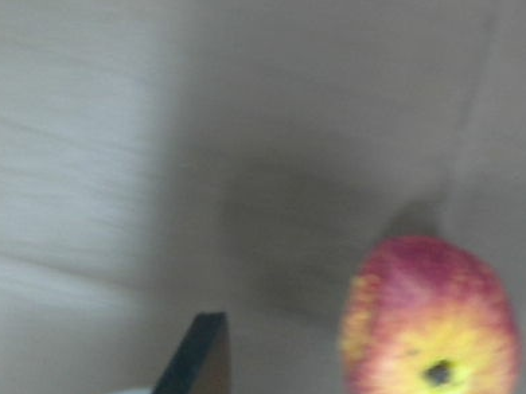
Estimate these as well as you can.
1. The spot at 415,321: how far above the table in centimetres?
Approx. 5.6 cm.
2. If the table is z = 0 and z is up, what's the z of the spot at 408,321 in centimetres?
Approx. 5.5 cm.
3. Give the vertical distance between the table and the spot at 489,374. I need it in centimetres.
Approx. 6.0 cm.
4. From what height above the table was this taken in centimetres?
Approx. 26.2 cm.
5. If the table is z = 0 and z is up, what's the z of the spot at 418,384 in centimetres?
Approx. 6.2 cm.
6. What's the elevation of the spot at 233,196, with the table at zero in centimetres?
Approx. 0.0 cm.
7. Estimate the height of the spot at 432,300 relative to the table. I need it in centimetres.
Approx. 5.4 cm.
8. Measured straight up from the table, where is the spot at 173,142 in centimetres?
Approx. 0.0 cm.
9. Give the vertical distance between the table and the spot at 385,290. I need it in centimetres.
Approx. 4.1 cm.
